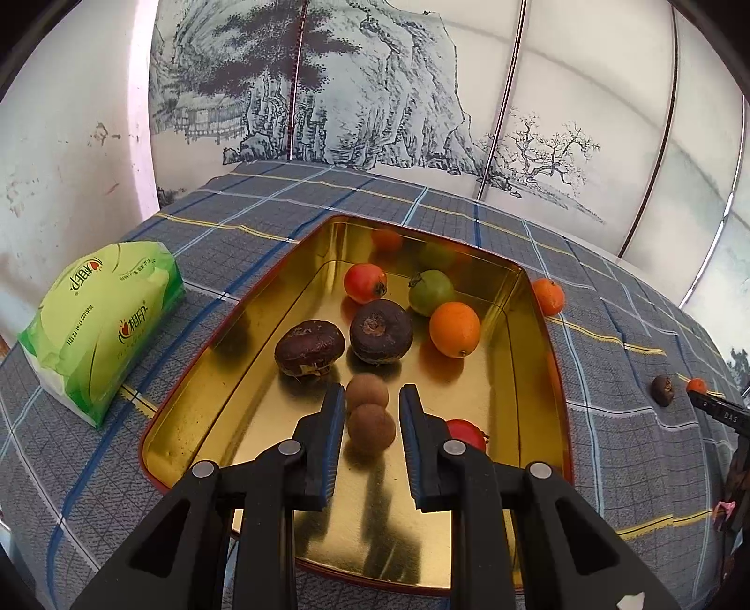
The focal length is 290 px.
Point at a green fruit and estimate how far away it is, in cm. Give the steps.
Location: (431, 289)
Endpoints: (409, 304), (448, 278)
Size in the image = √((448 - 409)² + (304 - 278)²) = 47 px
Actual size ≈ 3.5 cm
Distance from the camera = focal length · actual size / size in the image = 290 · 3.5 / 47 = 21.6 cm
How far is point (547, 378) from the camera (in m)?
0.144
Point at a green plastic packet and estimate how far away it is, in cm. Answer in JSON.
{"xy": [139, 278], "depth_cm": 14.8}
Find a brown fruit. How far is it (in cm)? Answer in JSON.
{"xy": [371, 426], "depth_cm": 12.3}
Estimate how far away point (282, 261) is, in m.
0.172
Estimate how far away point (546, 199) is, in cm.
60.5
